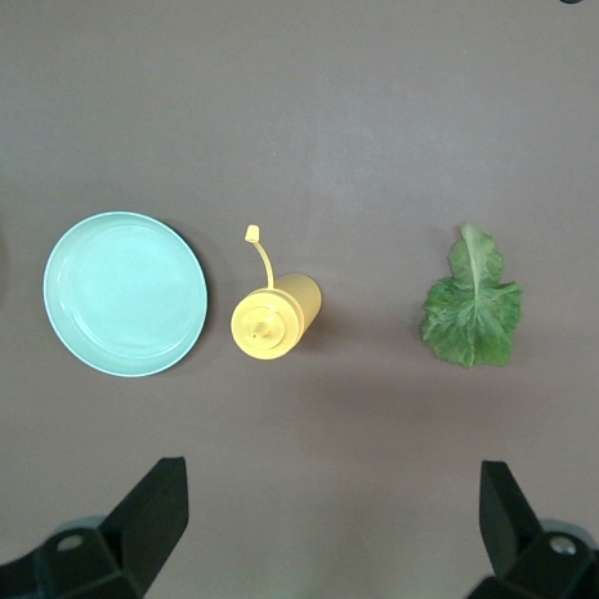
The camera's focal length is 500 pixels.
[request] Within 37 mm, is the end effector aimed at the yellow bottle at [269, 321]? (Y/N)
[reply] N.
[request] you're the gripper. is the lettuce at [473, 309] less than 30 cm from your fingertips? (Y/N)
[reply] N.
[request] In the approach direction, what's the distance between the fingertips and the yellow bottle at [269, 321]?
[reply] 27.0 cm.
